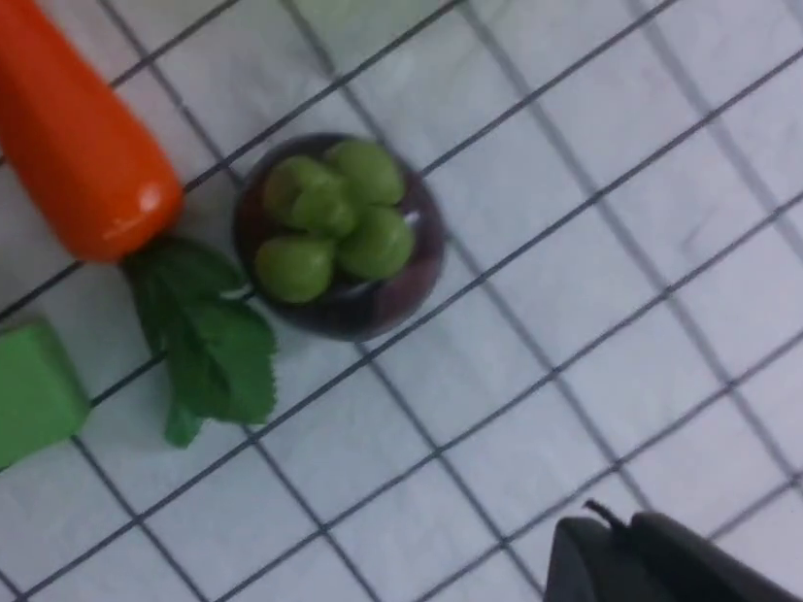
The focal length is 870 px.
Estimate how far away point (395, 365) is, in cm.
29.5
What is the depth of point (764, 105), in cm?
29.8
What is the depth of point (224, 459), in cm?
29.3
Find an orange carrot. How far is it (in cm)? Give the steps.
Location: (83, 153)
Endpoints: (1, 145), (100, 78)
Span in pixels = √((100 - 1)² + (145 - 78)²) = 120 px
Physical span ≈ 3.6 cm
Distance from the camera = focal length · physical span / span in pixels = 870 · 3.6 / 120 = 26.1 cm
